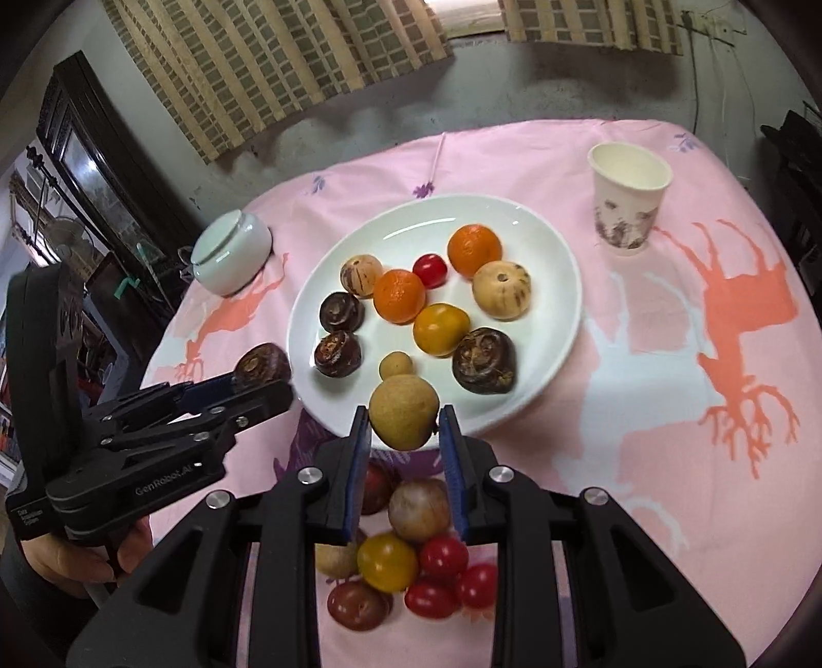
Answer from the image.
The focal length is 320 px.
**Would a 17 mm slot accommodate the yellow-orange tomato at (441, 326) widthwise?**
no

**Estimate the distance between the camera and the yellow-orange tomato at (441, 326). Use mm.**
The z-distance from the camera to the yellow-orange tomato at (441, 326) is 221 mm.

